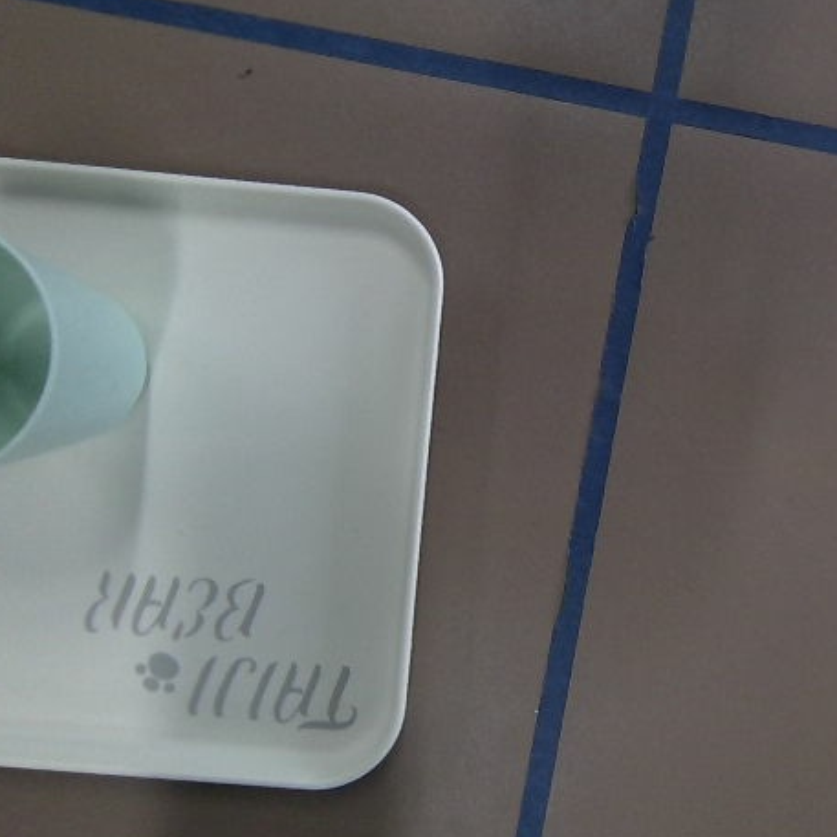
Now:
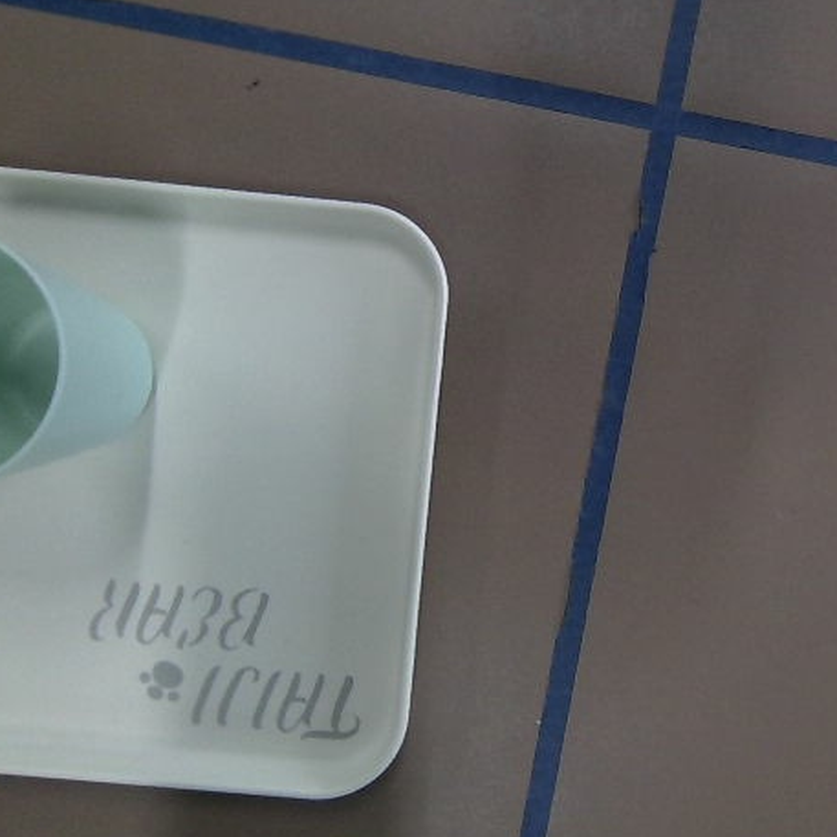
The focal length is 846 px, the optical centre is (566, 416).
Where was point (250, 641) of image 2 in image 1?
[245, 632]
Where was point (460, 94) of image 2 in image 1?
[455, 82]
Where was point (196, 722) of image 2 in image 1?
[193, 713]
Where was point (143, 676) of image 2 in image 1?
[139, 668]
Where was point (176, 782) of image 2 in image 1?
[174, 773]
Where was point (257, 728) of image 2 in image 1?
[254, 718]
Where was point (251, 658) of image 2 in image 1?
[248, 649]
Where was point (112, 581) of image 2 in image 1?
[107, 572]
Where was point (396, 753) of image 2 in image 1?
[393, 743]
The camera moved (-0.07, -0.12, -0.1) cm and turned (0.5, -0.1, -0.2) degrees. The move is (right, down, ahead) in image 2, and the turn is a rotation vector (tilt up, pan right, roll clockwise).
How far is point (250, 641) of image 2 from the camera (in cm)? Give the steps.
Same point in image 1: (245, 632)
Lens distortion: small
Corrected for the turn = (245, 632) rotated by (-0.5, 0.1, 0.2) degrees = (245, 639)
Parallax in x = 245 − 250 = -5 px, too small to triangulate
Estimated depth ≈ 32.5 cm
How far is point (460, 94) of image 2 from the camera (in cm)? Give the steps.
Same point in image 1: (455, 82)
Lens distortion: small
Corrected for the turn = (455, 82) rotated by (-0.5, 0.1, 0.2) degrees = (458, 90)
Parallax in y = 90 − 94 = -4 px, too small to triangulate
Estimated depth ≈ 32.9 cm
